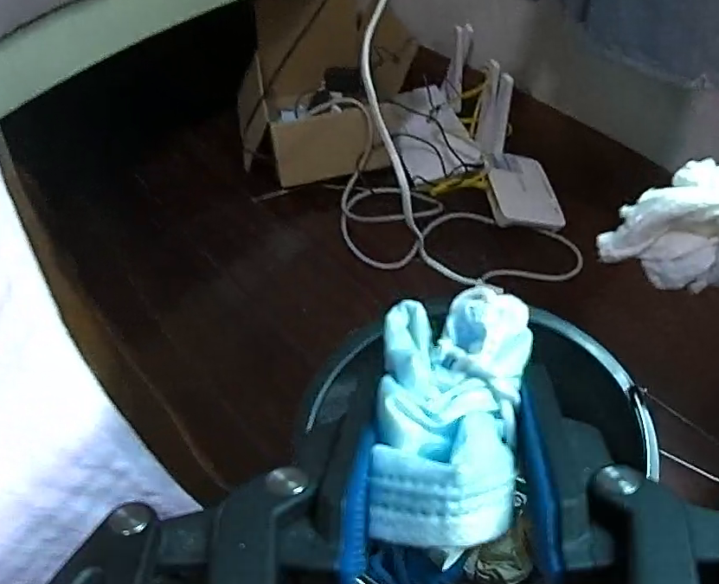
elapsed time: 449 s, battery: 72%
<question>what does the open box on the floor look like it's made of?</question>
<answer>brown cardboard</answer>
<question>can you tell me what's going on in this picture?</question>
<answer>a gripper is holding a crumpled light blue piece of fabric over a dark round bin, with a white router, some cables and an open box on the dark floor behind it.</answer>
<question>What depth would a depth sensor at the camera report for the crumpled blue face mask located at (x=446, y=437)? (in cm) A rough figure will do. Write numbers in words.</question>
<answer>Nine centimetres</answer>
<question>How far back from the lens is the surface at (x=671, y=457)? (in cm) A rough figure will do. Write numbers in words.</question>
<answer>Fifty-three centimetres</answer>
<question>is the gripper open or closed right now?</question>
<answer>it's closed around a light blue crumpled item.</answer>
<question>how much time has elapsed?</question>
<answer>449 s</answer>
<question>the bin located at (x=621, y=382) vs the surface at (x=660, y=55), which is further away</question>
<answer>The surface at (x=660, y=55)</answer>
